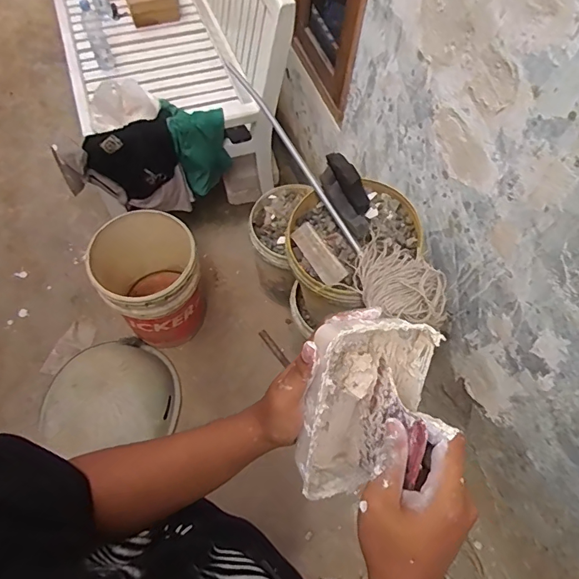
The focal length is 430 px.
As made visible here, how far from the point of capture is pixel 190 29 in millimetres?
2008

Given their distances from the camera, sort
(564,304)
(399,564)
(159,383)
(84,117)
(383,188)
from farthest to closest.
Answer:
(84,117)
(159,383)
(383,188)
(564,304)
(399,564)

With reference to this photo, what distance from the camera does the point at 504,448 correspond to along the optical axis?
41.66 inches

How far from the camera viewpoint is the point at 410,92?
102.8 centimetres

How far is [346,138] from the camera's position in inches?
55.84

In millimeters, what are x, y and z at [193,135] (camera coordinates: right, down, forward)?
(-331, -532, 1497)

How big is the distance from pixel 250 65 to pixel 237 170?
42.5 centimetres

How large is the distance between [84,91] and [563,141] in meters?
1.769

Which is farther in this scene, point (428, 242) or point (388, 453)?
point (428, 242)

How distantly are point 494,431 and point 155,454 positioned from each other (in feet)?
3.083

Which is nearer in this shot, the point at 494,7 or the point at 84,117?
the point at 494,7

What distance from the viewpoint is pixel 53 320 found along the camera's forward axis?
1661 mm

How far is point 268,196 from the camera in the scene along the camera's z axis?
153.0 cm

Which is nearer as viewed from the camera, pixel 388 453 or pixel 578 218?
pixel 388 453

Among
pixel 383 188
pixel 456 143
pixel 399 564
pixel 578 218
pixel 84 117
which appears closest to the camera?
pixel 399 564

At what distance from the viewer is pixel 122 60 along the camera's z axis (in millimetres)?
1905

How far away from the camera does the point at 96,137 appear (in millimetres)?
1396

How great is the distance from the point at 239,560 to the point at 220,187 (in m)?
1.694

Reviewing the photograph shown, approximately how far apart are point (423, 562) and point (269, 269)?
4.201ft

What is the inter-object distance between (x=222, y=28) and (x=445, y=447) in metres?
1.882

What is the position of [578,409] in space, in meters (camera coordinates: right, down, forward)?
(0.533, 0.222, 0.800)

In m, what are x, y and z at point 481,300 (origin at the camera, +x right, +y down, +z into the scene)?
(0.434, 0.025, 0.981)

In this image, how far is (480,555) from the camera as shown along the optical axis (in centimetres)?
126.4
